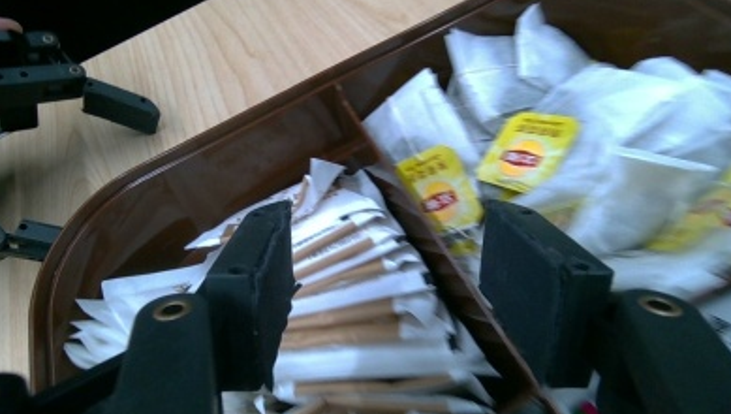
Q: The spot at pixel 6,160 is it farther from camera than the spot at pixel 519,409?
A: yes
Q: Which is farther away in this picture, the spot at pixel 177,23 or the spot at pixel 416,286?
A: spot at pixel 177,23
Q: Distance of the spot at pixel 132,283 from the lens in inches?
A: 6.3
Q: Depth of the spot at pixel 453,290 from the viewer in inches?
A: 5.2
